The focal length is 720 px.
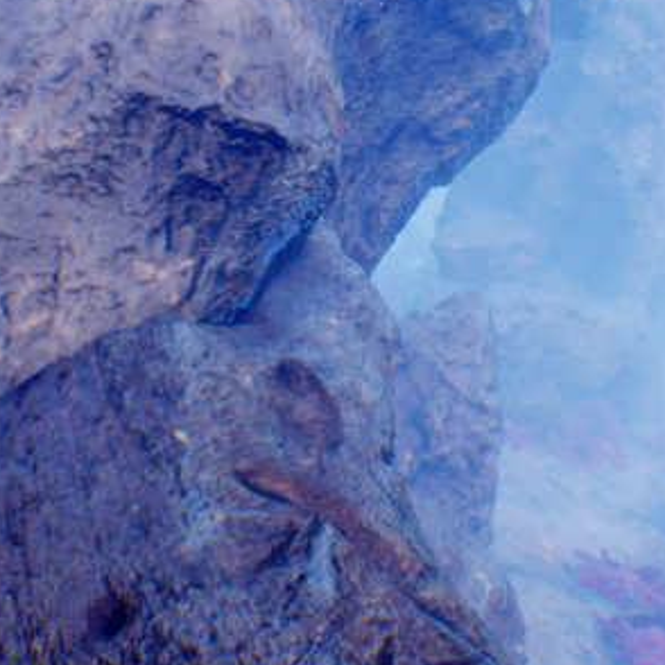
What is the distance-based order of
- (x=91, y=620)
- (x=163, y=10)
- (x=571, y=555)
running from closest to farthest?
(x=91, y=620) → (x=163, y=10) → (x=571, y=555)

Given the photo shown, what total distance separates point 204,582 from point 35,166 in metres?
3.08

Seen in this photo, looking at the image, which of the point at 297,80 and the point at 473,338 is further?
the point at 473,338

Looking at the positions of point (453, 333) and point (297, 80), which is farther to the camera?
point (453, 333)

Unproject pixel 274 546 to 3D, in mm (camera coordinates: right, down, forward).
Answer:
(-248, 912, 3539)

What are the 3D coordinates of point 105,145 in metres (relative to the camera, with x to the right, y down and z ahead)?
(-1.60, -1.33, 5.00)

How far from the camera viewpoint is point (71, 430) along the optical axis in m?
4.19

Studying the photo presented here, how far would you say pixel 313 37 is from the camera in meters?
6.06

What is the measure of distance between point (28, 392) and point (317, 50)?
359 centimetres

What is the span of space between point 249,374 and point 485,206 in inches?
760

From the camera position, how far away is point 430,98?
927cm

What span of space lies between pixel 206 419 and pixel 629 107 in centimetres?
1934

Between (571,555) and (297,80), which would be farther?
(571,555)

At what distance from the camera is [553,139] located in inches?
827

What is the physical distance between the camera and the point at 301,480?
441 centimetres

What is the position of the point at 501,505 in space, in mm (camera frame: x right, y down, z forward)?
(3386, 3255, 15262)

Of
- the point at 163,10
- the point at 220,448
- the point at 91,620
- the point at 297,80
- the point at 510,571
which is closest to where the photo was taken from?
the point at 91,620

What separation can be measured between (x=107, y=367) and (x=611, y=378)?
1963cm

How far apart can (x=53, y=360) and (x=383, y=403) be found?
266cm

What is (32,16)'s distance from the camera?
17.3 ft

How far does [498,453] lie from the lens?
699 inches

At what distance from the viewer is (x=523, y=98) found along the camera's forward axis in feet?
33.9

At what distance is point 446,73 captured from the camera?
9211mm
